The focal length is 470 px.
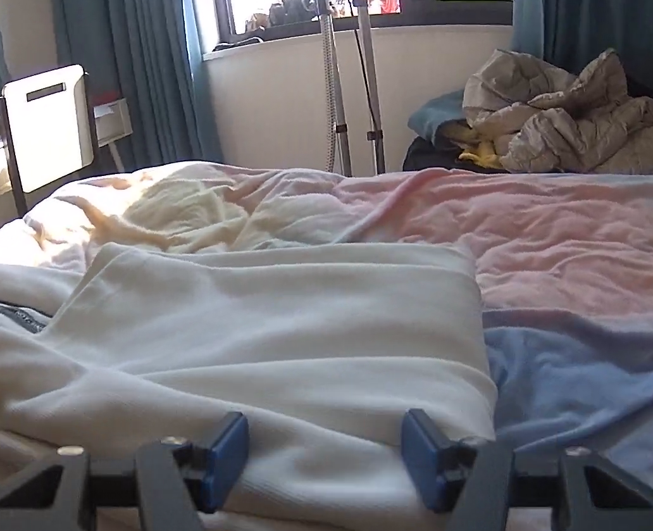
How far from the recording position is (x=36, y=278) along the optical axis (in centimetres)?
35.8

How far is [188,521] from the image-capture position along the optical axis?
6.2 centimetres

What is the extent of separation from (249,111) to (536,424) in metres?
1.74

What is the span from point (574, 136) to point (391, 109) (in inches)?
29.45

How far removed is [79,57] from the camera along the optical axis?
1721mm

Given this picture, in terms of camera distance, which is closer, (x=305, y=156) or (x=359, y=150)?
(x=359, y=150)

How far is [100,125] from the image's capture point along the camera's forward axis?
1.58 meters

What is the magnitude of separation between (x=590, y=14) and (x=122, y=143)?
182.4 centimetres

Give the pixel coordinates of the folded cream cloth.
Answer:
(272, 333)

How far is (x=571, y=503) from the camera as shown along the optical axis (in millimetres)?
62

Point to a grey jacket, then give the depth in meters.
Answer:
[576, 118], 1.058 meters

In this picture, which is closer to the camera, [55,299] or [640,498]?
[640,498]

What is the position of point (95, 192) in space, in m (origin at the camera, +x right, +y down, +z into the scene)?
(-0.307, -0.102, 0.574)

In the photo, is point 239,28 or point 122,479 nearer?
point 122,479

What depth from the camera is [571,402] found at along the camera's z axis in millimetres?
229

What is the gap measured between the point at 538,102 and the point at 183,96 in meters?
1.28

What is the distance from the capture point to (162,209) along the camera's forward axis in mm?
490

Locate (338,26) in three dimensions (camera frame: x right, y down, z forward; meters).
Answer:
(0.041, -0.830, 1.494)

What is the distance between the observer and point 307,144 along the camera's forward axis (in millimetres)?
1759
